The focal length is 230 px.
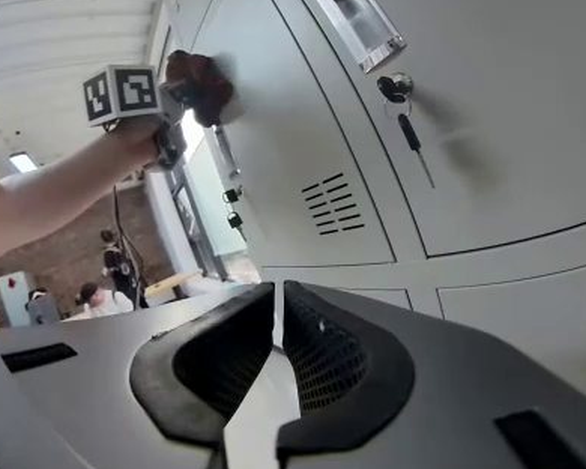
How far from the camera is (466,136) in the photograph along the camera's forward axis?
0.127 m

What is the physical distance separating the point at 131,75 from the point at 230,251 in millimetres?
2398

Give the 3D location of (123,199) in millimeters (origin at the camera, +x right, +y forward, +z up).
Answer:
(-2960, 3377, 477)

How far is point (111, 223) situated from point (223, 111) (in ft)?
13.760

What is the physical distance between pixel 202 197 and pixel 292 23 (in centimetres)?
265.8

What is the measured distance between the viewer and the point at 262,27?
0.195 meters

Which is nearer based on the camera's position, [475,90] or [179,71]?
[475,90]

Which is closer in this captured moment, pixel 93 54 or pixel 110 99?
pixel 110 99

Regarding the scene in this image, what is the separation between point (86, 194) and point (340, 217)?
299mm

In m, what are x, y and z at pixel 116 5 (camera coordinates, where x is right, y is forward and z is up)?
(-1.311, 0.819, 1.586)

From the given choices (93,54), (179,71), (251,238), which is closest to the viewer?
(179,71)

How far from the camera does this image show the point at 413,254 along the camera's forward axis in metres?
0.197

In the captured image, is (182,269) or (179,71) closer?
(179,71)

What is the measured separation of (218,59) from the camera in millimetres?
275

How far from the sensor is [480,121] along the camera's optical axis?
0.379 feet

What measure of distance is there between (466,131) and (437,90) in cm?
3.5

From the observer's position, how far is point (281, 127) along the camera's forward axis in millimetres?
244

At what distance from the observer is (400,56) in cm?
12.7

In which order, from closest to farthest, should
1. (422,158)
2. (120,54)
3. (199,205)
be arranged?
(422,158), (120,54), (199,205)

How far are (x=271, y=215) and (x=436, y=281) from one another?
0.732 ft

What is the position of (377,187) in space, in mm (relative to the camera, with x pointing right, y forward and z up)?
(76, 194, 40)

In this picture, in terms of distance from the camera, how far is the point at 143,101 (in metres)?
0.203

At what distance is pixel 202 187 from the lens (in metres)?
2.453
